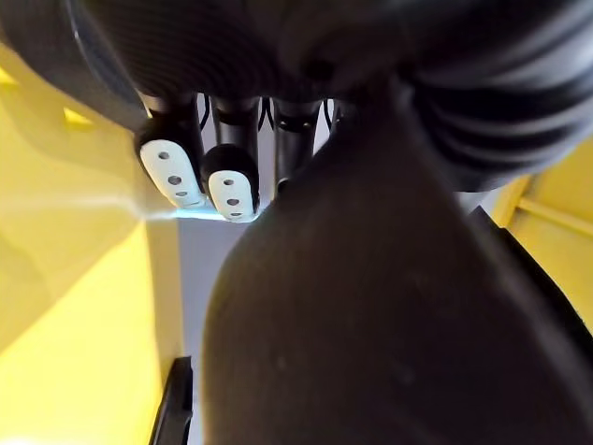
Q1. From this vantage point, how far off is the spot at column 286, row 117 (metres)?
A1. 0.101 metres

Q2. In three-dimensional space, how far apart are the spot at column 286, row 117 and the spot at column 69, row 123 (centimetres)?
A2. 13.3 centimetres

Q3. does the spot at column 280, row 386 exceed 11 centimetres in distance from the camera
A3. no

